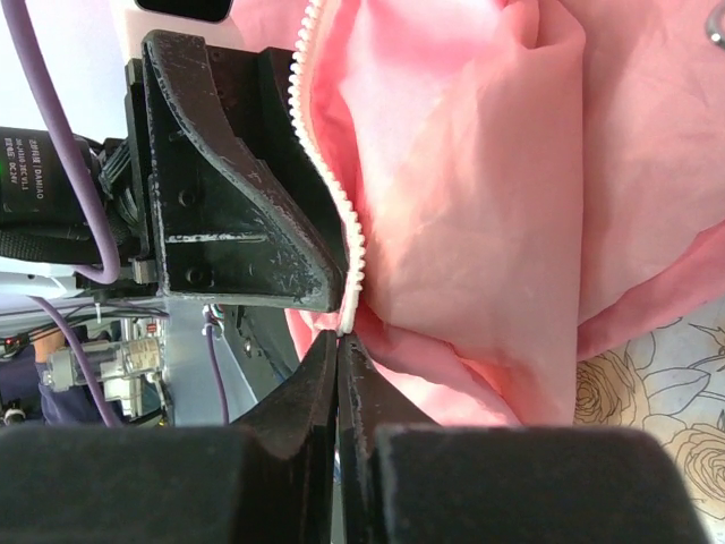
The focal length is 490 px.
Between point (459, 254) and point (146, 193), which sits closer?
point (459, 254)

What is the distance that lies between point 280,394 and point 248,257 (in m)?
0.086

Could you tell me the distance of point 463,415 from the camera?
0.164 meters

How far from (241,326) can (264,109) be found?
315mm

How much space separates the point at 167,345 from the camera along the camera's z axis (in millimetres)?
913

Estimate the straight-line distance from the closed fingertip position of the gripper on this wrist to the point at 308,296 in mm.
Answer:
16

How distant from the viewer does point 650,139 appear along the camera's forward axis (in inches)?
5.34

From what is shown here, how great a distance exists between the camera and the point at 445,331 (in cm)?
14.5

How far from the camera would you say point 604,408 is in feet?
0.542

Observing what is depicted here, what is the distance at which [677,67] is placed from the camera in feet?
0.431

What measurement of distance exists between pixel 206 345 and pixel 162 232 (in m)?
0.485

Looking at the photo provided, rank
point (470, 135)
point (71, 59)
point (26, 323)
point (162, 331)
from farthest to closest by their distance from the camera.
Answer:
point (162, 331), point (26, 323), point (71, 59), point (470, 135)

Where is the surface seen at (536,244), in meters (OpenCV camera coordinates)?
(0.049, -0.008, 0.140)

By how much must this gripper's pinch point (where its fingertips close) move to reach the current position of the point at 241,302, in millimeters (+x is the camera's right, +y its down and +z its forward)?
(-36, -9, 26)

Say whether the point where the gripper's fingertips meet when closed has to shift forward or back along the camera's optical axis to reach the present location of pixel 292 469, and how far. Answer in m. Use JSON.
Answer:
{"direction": "back", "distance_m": 0.105}

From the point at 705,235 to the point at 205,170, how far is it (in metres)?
0.159

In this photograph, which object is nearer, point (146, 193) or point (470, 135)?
point (470, 135)

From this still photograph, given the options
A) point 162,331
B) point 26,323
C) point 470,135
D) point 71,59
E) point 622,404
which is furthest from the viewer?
point 162,331

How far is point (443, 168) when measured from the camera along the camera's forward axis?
0.442 ft

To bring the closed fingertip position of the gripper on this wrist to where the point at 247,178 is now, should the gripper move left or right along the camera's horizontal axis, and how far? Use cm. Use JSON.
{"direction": "left", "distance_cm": 3.0}

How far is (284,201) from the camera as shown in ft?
0.515

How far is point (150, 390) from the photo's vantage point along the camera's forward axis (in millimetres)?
998

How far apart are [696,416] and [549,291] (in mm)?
54

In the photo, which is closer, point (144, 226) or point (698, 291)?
point (698, 291)

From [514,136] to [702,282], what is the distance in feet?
0.211

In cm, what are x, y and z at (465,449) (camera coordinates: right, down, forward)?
(0.7, 1.2, 3.3)

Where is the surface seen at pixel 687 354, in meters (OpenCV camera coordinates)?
(0.092, 0.023, 0.142)
